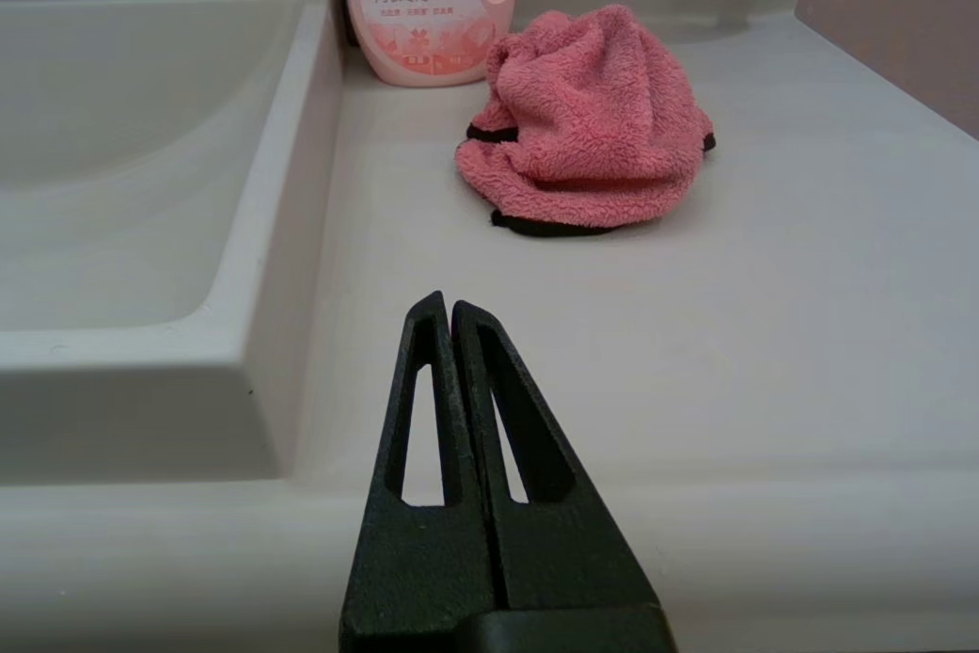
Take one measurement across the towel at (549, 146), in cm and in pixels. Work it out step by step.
True size ≈ 12.1 cm
Opposite edges: (475, 191), (682, 68)
Size in pixels = √((682 − 475)² + (191 − 68)²) = 241 px
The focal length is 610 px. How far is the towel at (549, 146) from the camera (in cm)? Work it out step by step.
Depth = focal length × true size ÷ size in pixels = 610 × 12.1 ÷ 241 = 30.6 cm
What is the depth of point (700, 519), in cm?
19.3
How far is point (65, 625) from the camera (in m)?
0.18
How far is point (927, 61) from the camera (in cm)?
48.1
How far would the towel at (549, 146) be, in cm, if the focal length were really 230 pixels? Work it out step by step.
Depth = focal length × true size ÷ size in pixels = 230 × 12.1 ÷ 241 = 11.5 cm
